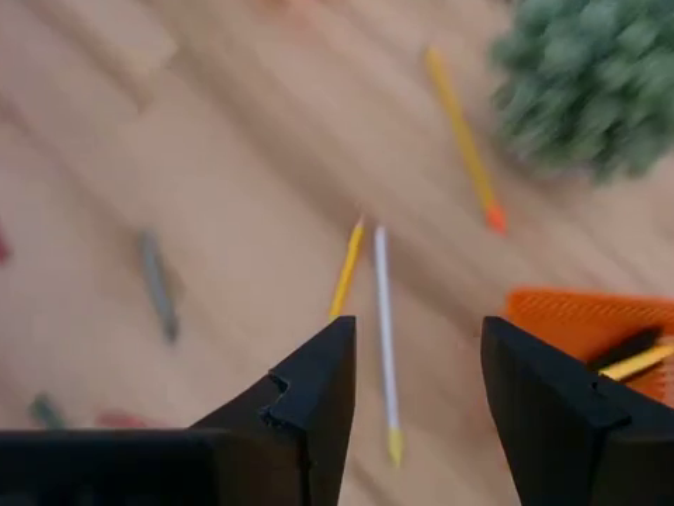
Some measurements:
Where the grey crayon near (152, 259) currently is, that's where the plant near (604, 93) should go; what's the move in the camera's left/right, up/down and forward/back directions? Report lengths in centimetres. left by 30.4 cm / down by 9.8 cm / forward by 7.4 cm
How should the yellow pencil near (451, 106) be displaced, using the camera's left/right, up/down and forward/back directions, so that it sits where the grey crayon near (152, 259) is? Report lengths in centimetres. left by 23.2 cm / down by 13.0 cm / back by 4.7 cm
